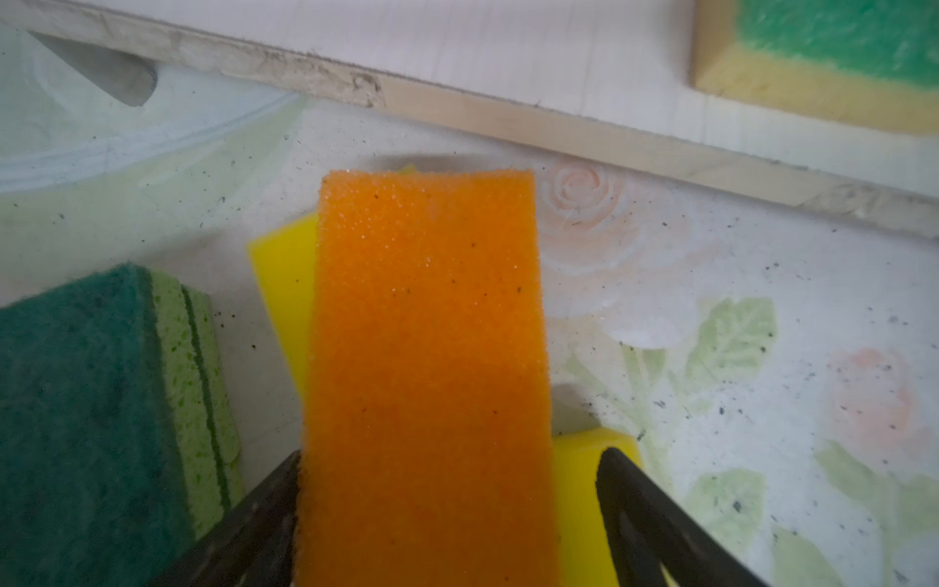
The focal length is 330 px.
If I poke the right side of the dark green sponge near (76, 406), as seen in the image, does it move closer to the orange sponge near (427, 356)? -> No
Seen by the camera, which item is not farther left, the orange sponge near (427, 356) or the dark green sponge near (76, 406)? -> The orange sponge
